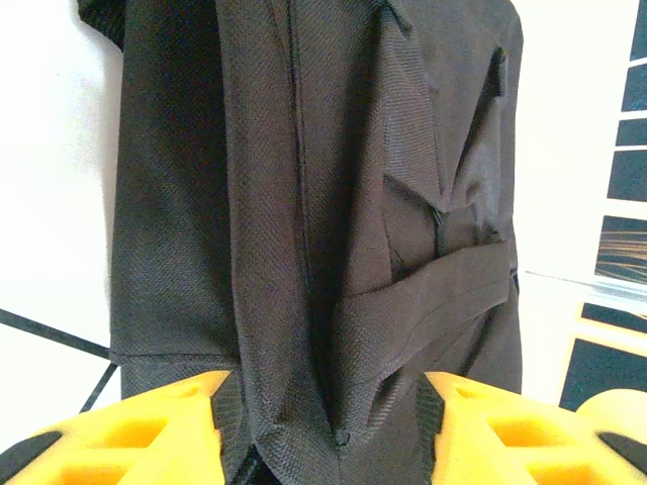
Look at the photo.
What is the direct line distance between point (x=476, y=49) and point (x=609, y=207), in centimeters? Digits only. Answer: 50.4
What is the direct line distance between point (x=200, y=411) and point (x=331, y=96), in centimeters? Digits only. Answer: 9.9
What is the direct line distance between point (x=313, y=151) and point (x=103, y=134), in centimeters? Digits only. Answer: 6.9
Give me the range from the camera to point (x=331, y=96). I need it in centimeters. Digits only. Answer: 12.8
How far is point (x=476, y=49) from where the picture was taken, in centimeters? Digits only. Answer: 22.7
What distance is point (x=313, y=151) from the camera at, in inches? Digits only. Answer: 4.9
